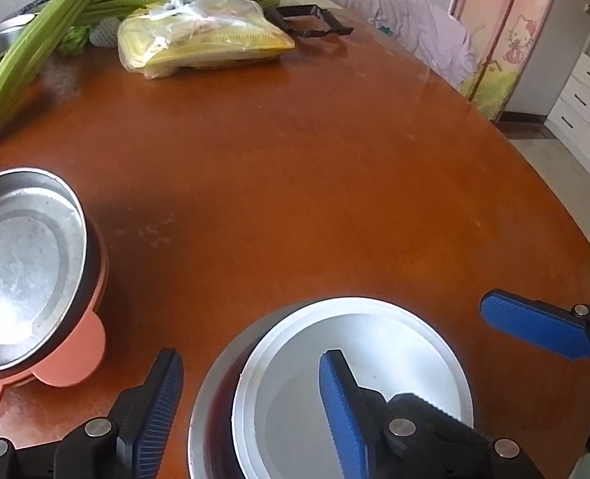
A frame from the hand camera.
- If I'm looking through this camera, how far away is point (412, 137) (centimetres)?
- about 38.9 cm
- If I'm looking through this camera, how far away is point (524, 328) (centimetres)?
- about 13.2 cm
- If I'm looking through this camera, how far away is point (448, 58) (centimetres)?
- about 117.2 cm
- If I'm looking through this camera, how far away is point (195, 331) (centimetres)?
- about 20.9 cm
- If I'm looking through this camera, how far away is point (162, 245) (centimetres)?
- about 24.4 cm
- If I'm looking through this camera, how far away is point (208, 319) (centimetres)?
- about 21.6 cm
